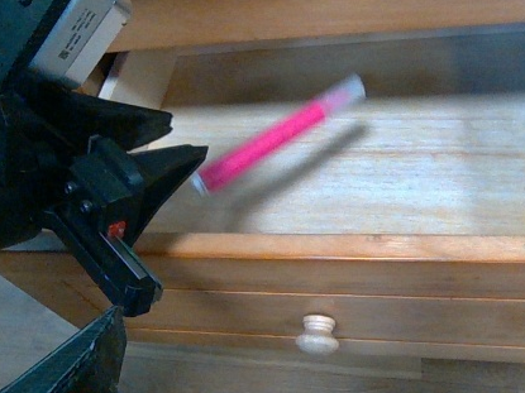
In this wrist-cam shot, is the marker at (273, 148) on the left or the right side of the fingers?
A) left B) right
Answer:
A) left
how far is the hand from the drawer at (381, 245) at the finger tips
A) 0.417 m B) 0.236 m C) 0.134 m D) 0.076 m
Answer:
C) 0.134 m
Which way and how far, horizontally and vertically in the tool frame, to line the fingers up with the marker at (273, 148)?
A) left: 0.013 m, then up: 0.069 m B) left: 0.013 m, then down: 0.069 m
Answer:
B) left: 0.013 m, then down: 0.069 m
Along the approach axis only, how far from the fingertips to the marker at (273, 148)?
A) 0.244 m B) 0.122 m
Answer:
A) 0.244 m
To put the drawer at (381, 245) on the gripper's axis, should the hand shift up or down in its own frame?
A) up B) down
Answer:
B) down
